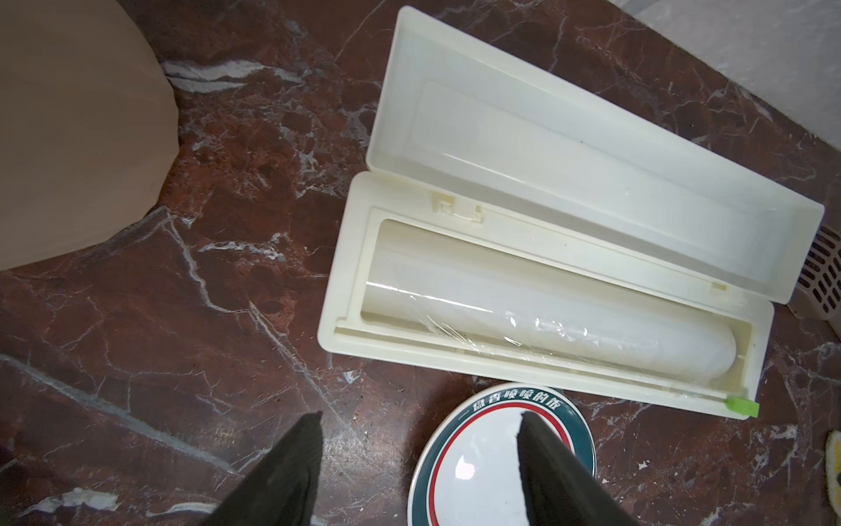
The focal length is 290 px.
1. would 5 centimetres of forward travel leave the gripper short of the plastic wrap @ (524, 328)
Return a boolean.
True
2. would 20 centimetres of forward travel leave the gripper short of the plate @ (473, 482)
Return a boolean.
False
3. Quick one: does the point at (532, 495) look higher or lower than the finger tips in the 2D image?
In the 2D image, the point at (532, 495) appears lower than the finger tips.
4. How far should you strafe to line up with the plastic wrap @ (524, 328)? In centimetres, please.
6.5 centimetres to the right, approximately.
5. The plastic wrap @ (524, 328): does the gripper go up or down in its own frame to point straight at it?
Move the gripper down.
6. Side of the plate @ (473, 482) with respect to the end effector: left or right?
Going by the photo, right.
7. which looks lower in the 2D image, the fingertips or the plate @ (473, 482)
In the 2D image, the plate @ (473, 482) appears lower than the fingertips.
